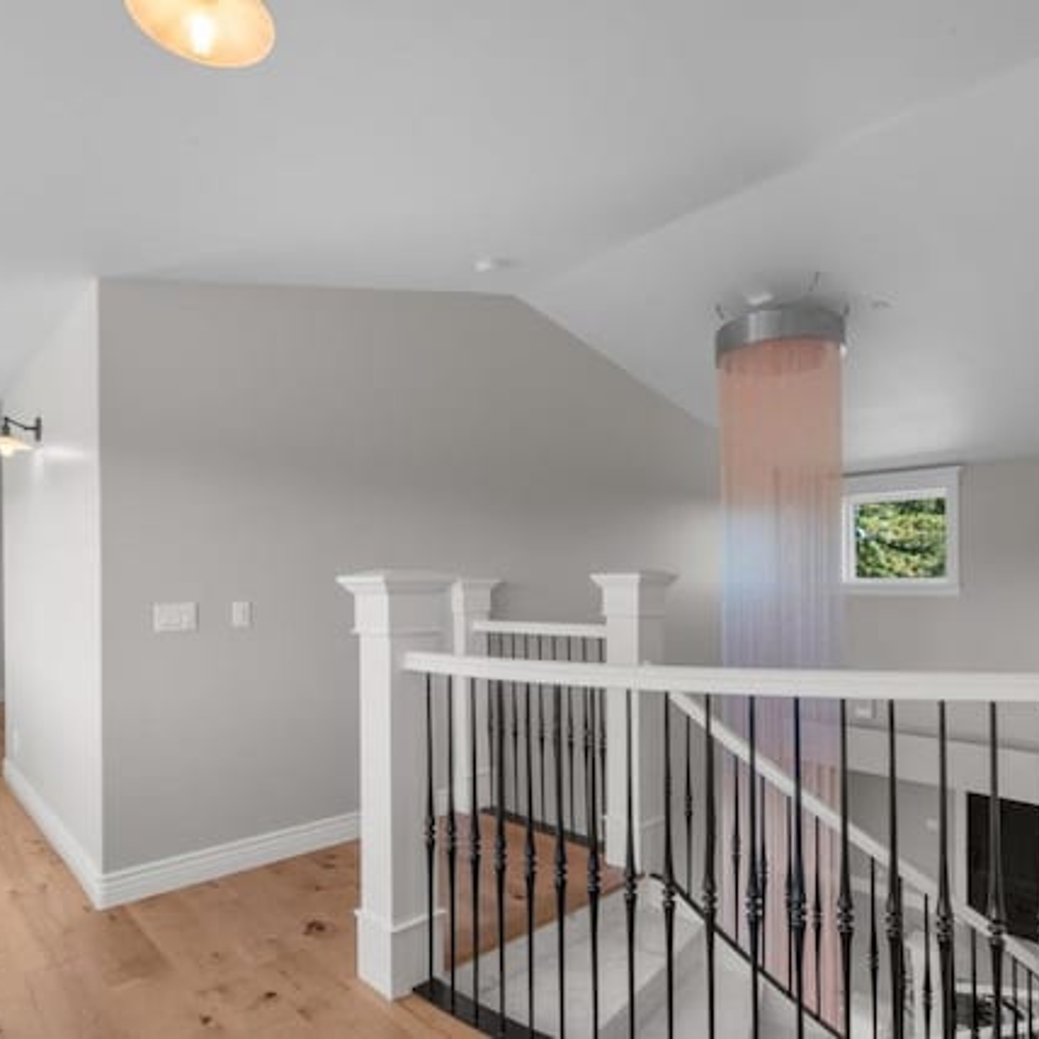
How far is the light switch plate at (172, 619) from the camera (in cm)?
329.1
